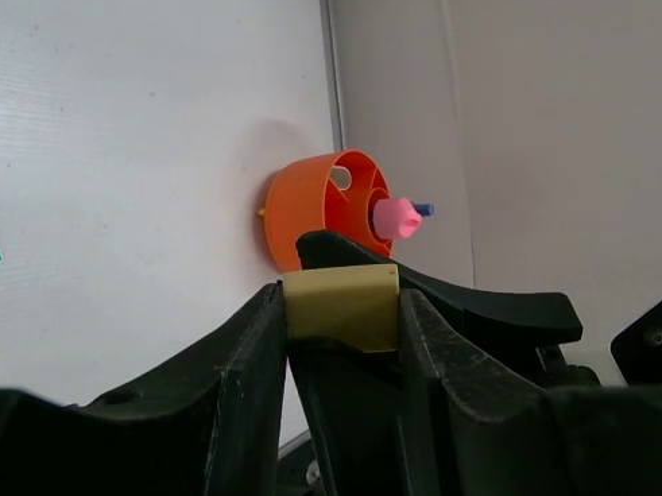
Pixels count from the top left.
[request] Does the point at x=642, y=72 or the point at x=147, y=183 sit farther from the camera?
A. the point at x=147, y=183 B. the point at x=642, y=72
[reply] B
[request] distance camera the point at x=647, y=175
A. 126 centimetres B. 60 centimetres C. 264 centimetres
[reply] B
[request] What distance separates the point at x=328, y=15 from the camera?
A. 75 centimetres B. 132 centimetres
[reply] A
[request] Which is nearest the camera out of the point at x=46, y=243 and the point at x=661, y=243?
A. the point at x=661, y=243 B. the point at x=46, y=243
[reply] B
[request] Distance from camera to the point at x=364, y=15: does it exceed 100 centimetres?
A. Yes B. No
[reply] B
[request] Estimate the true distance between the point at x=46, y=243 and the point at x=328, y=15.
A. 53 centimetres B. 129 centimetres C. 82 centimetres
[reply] A
